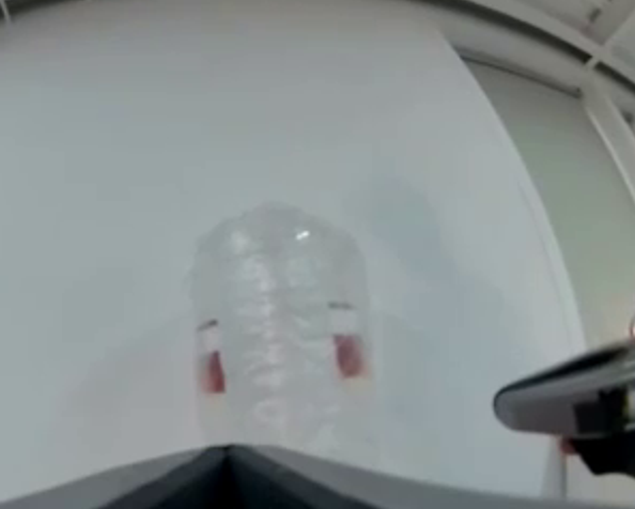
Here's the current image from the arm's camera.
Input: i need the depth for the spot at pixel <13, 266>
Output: 0.536 m
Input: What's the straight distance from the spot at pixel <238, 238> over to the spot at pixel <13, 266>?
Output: 0.607 m
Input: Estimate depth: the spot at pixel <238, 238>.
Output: 0.432 m
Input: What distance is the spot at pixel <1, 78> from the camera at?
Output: 0.735 m
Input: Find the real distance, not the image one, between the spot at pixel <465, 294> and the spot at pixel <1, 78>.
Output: 1.686 m
